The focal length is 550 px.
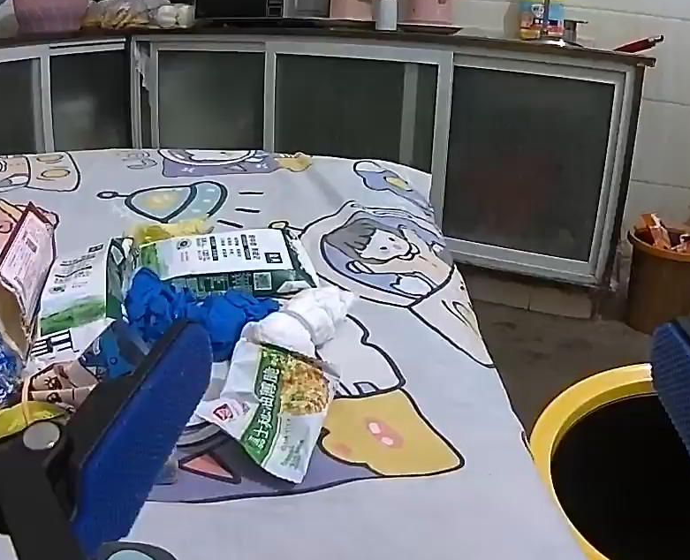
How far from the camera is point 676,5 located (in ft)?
4.557

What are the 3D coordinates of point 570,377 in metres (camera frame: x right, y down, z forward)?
(0.523, 0.251, 1.209)

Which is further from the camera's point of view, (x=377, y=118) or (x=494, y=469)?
(x=377, y=118)

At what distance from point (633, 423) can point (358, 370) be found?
25.6cm

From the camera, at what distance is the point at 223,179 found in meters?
0.730

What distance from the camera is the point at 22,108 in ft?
5.066

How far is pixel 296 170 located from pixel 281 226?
20.2 cm

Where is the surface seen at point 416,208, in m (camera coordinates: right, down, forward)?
(0.094, -0.095, 0.706)

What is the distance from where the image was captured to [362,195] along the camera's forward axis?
69.5 centimetres

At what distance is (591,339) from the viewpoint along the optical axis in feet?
4.407

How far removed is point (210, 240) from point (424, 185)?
0.461 m

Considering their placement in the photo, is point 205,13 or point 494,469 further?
point 205,13

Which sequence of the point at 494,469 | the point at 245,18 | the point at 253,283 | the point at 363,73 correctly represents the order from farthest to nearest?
1. the point at 245,18
2. the point at 363,73
3. the point at 253,283
4. the point at 494,469

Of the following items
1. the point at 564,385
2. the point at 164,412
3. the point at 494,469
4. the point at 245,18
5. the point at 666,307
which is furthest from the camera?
the point at 245,18

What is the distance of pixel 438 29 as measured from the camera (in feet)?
5.292

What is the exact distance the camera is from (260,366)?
1.035 feet

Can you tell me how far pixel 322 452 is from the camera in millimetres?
290

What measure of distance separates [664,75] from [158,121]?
1847 millimetres

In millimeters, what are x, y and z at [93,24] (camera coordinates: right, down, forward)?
(-1080, -971, 1885)

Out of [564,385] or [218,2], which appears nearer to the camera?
[564,385]

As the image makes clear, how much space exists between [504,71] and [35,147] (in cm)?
155.3

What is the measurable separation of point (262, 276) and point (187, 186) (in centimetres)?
31.1

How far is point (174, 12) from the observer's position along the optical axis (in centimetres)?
194.4
